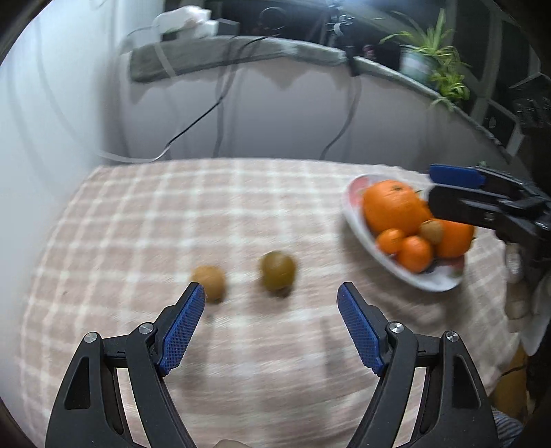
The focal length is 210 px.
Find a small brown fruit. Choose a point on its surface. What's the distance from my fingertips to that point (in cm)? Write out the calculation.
Where the fingertips would meet: at (271, 284), depth ≈ 13.1 cm
Small brown fruit: at (211, 277), depth ≈ 15.0 cm
Forward = object depth - fingertip depth = 15.0 - 13.1 = 1.9 cm
Right of the fingertips ≈ -4.4 cm
Down from the fingertips ≈ 0.1 cm
Distance = √(forward² + right² + down²) = √(1.9² + (-4.4)² + 0.1²) = 4.8 cm
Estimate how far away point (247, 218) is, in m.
0.221
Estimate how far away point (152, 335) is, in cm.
6.6
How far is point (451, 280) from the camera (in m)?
0.155
